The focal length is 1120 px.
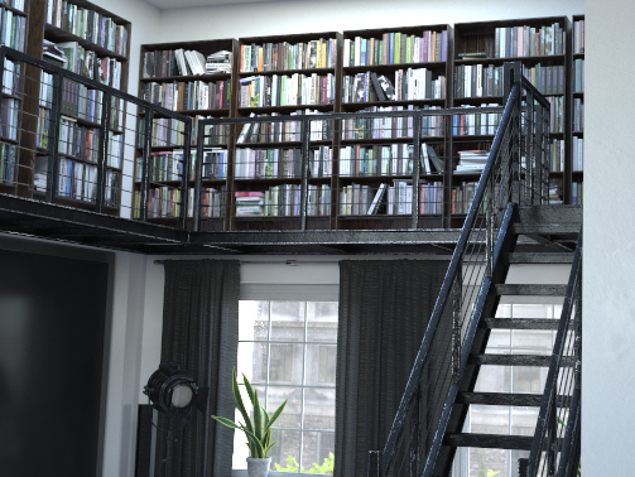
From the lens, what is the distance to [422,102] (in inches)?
331

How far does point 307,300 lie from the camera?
9002 millimetres

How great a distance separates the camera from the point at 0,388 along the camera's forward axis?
8022 mm

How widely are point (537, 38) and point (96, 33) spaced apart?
3.23m

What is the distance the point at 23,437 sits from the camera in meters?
8.24

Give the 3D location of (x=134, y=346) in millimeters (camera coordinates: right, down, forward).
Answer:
(-1476, 874, 9320)

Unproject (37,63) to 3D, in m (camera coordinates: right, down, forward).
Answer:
(-1.63, -1.02, 6.70)

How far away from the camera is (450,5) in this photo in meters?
8.63

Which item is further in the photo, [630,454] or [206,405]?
[206,405]

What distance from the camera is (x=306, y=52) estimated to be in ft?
28.9

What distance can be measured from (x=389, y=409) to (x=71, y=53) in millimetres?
3454

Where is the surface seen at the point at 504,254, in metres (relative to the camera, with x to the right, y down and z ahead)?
(0.98, 0.08, 5.80)

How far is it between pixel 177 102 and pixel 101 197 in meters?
2.12

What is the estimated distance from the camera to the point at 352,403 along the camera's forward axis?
8514 mm

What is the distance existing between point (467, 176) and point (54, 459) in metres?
3.71

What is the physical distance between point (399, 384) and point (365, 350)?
1.20ft

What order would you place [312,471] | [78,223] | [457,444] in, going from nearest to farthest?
[457,444] < [78,223] < [312,471]

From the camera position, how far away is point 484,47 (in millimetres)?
8467

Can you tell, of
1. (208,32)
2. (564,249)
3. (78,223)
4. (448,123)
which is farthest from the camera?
(208,32)

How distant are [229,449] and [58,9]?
3572 millimetres

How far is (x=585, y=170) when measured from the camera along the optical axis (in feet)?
11.4

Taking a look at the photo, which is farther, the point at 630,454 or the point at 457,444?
the point at 457,444

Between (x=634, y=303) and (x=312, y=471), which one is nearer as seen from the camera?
(x=634, y=303)
